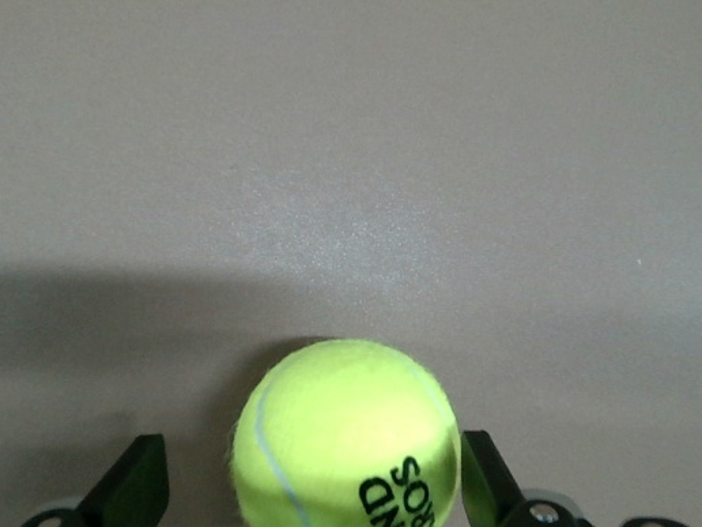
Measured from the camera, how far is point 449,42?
8.12 inches

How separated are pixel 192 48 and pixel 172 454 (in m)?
0.14

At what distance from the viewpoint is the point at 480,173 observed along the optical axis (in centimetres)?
20.7

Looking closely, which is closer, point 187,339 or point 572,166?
point 187,339

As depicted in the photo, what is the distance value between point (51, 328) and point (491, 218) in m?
0.16

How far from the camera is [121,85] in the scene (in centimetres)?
17.9

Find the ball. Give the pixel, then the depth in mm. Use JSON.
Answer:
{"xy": [347, 470], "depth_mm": 128}

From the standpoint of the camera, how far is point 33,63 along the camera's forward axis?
0.17 m

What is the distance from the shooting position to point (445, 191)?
0.20 meters

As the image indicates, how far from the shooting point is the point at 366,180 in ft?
0.65

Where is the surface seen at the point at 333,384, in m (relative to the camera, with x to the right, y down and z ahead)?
(-0.005, 0.032, 0.140)

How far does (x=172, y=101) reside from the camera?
18.2 cm

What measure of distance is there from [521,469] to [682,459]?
0.250ft

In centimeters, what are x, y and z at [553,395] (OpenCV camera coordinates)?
(8.1, 5.3, 21.0)

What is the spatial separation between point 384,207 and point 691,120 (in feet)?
0.48

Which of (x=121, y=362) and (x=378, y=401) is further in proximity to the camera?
(x=121, y=362)

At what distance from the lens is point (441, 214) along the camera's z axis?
7.97 inches
